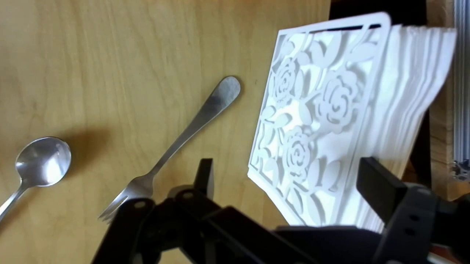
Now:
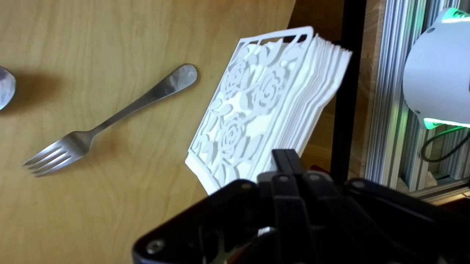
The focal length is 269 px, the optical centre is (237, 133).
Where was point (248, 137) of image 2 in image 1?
[322, 160]
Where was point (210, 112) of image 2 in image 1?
[263, 123]
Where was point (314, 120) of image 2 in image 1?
[411, 134]
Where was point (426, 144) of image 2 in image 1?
out of view
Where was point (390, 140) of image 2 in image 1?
out of view
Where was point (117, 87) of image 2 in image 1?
[162, 122]
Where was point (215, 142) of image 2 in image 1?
[278, 159]
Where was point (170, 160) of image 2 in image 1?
[232, 179]
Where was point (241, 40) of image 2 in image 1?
[280, 32]
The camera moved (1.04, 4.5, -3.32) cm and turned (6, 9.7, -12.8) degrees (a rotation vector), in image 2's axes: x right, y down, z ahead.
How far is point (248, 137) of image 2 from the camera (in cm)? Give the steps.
Match in image 1: (322, 160)
Lens distortion: small
With the camera's turn undone = (322, 160) rotated by (-6, -9.7, 12.8) degrees = (265, 200)
Shift in y = 200 - 137 = 63 px
Pixels from centre = 200 - 133 = 67 px
Depth = (focal length · move down - pixels from centre · move ahead) / shift = (269 · 4.5 - 67 · (-3.32)) / 63 = (1210.5 - (-222.44)) / 63 = 1432.94 / 63 = 22.7 cm
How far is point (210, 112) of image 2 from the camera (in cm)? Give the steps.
Match in image 1: (263, 123)
Lens distortion: small
With the camera's turn undone = (263, 123) rotated by (-6, -9.7, 12.8) degrees = (216, 152)
Shift in y = 152 - 112 = 40 px
Pixels from centre = 152 - 133 = 19 px
Depth = (focal length · move down - pixels from centre · move ahead) / shift = (269 · 4.5 - 19 · (-3.32)) / 40 = (1210.5 - (-63.08)) / 40 = 1273.58 / 40 = 31.8 cm
